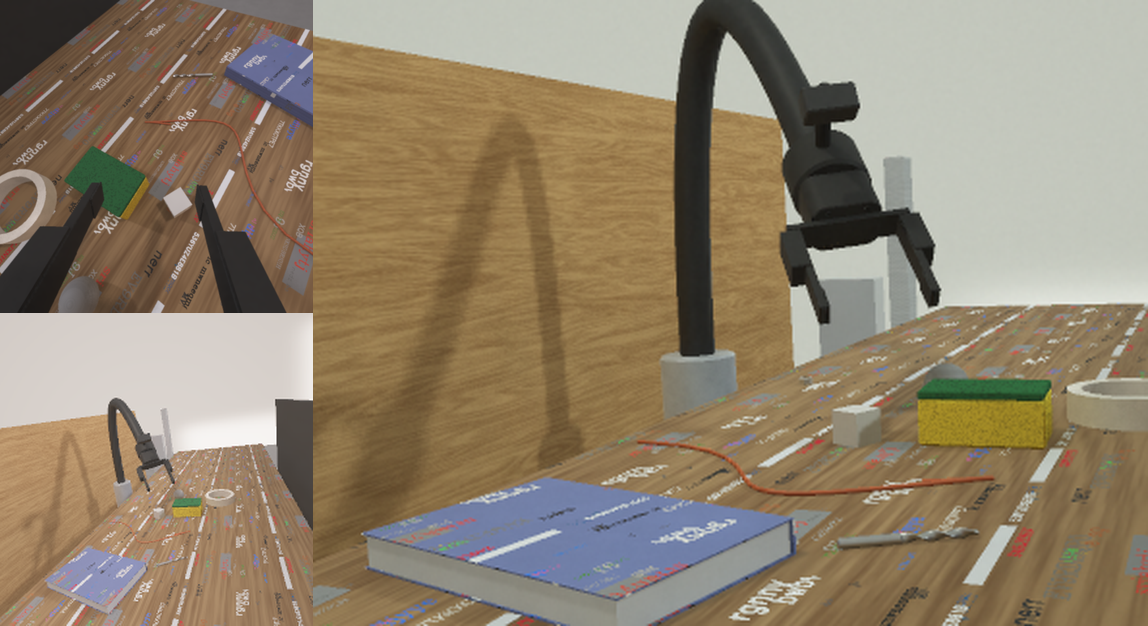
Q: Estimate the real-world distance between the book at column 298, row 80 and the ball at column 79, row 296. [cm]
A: 42.4
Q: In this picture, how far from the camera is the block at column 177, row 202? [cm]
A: 21.5
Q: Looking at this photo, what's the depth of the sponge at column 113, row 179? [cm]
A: 22.1
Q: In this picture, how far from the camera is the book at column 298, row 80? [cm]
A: 28.2
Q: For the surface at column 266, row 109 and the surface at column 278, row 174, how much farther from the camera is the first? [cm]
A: 4.7
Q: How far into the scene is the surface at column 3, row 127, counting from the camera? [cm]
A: 33.1
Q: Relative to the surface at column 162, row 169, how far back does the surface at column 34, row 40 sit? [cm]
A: 18.2
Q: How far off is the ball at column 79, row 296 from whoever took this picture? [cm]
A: 17.7
